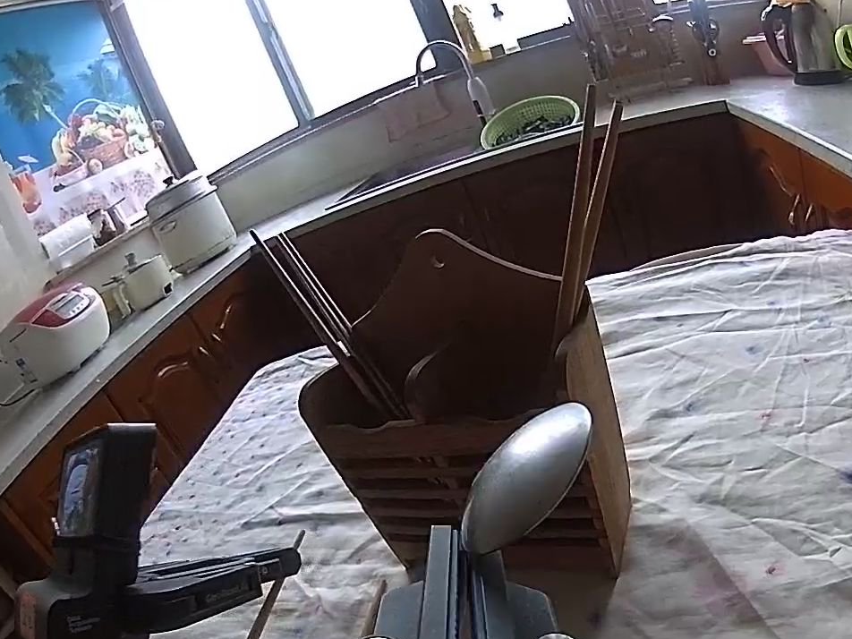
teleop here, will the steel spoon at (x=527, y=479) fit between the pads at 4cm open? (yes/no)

yes

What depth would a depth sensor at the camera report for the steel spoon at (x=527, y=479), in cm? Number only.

10

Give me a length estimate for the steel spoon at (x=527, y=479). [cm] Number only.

4

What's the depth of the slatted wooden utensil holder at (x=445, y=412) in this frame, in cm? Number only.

26

